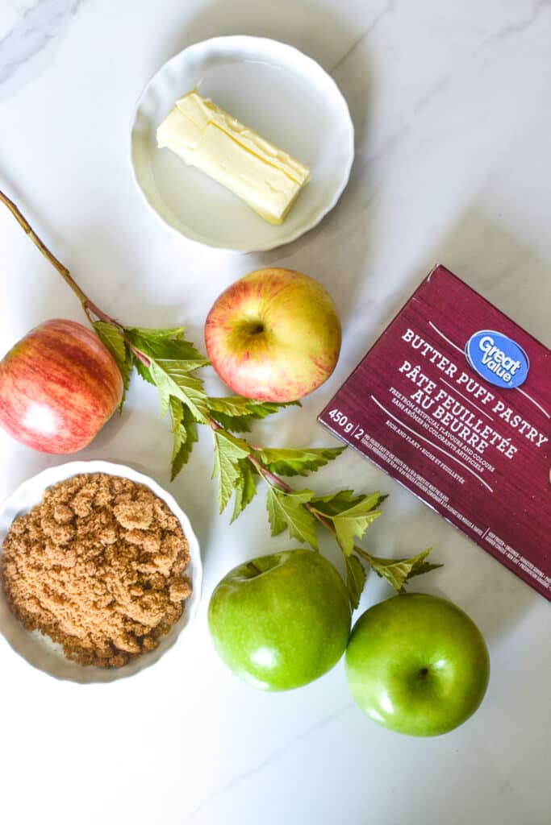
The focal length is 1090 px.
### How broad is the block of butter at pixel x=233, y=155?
Roughly 3.5 cm

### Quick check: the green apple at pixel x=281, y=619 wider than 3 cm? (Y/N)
Y

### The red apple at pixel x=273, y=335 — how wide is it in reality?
Roughly 7.1 cm

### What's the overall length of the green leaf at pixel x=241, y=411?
Roughly 5.0 cm

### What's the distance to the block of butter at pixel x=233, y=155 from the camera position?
Roughly 60.8 cm

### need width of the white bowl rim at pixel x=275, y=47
Roughly 12.2 cm

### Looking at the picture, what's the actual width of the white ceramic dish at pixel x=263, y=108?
Roughly 12.5 cm

